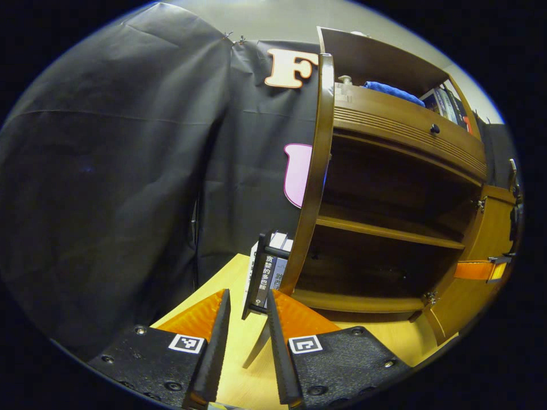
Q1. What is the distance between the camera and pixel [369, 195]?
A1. 642 mm.

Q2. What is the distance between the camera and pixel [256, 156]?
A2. 717 mm.

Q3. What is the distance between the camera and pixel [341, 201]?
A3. 673 mm.

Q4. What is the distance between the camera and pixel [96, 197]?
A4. 265 mm.

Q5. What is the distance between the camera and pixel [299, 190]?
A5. 745 mm.

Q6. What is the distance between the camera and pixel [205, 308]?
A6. 95 mm.

